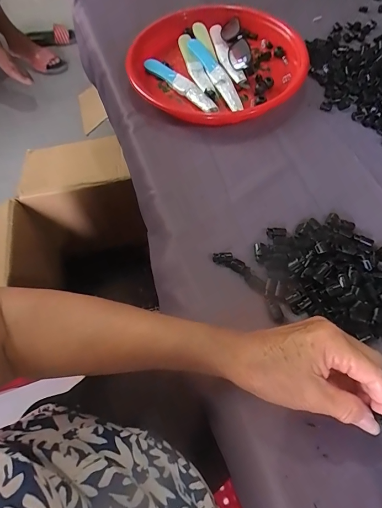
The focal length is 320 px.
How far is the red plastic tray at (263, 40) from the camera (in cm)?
47.0
